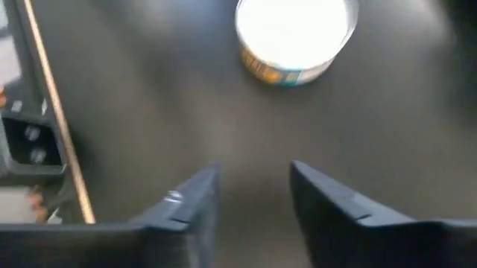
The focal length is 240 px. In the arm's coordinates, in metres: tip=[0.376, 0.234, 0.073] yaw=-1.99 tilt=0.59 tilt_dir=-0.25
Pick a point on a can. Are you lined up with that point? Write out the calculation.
Can: at (285, 64)
Where the gripper would land: (262, 180)
Error right in the picture ≈ 0.017 m
Error up in the picture ≈ 0.077 m
Picture right, in the arm's axes = (cos(yaw), sin(yaw)) = (cos(-1.99), sin(-1.99)) = (-0.407, -0.913)
Picture up, in the arm's axes = (-sin(yaw), cos(yaw)) = (0.913, -0.407)
Move = error right * picture right + error up * picture up = 0.017 * (-0.407, -0.913) + 0.077 * (0.913, -0.407) = (0.063, -0.047) m
Target = tip + move = (0.376, 0.234) + (0.063, -0.047) = (0.439, 0.187) m
Length of the move = sqrt(0.063^2 + (-0.047)^2) = 0.079 m
Lined up (within 0.02 m)? 0.079 >= 0.02, so no
